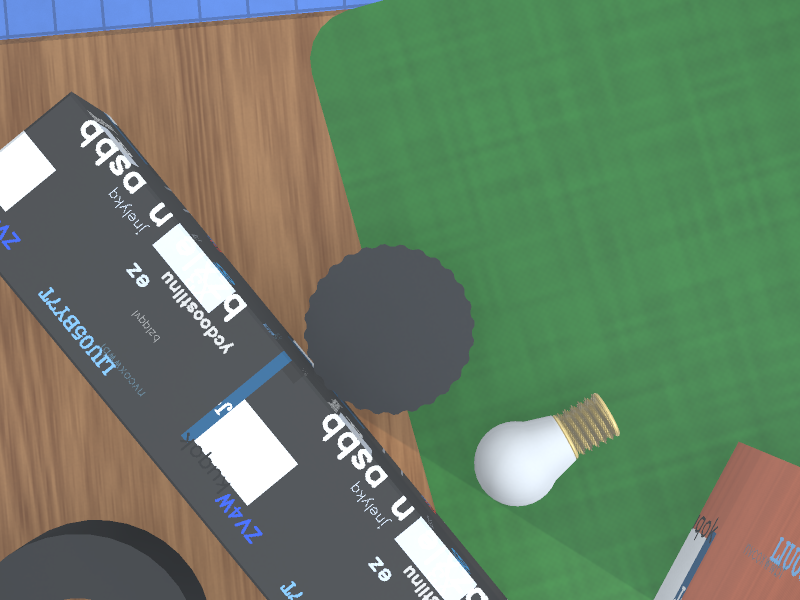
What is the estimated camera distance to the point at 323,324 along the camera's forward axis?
29.6 centimetres

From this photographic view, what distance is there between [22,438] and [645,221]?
0.190 m

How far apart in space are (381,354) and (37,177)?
0.100 meters

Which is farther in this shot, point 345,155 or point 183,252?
point 345,155

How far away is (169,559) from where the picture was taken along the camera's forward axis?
0.306 meters

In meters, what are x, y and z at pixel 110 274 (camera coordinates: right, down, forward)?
(-0.073, -0.006, 0.277)

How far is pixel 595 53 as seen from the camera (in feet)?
1.035

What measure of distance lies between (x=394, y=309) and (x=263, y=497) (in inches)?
2.40

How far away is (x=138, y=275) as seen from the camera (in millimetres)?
277

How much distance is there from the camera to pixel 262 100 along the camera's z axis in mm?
316

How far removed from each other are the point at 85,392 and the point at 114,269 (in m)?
0.055

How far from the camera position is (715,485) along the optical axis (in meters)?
0.314

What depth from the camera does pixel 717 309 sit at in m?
0.315

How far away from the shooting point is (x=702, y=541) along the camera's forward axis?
11.88 inches

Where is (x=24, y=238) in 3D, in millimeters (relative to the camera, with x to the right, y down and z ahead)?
(-95, -16, 277)

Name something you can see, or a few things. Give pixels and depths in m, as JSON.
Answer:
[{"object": "bulb", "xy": [539, 451], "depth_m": 0.294}]

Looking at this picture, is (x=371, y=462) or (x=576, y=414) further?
(x=576, y=414)

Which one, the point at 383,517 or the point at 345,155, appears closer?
the point at 383,517
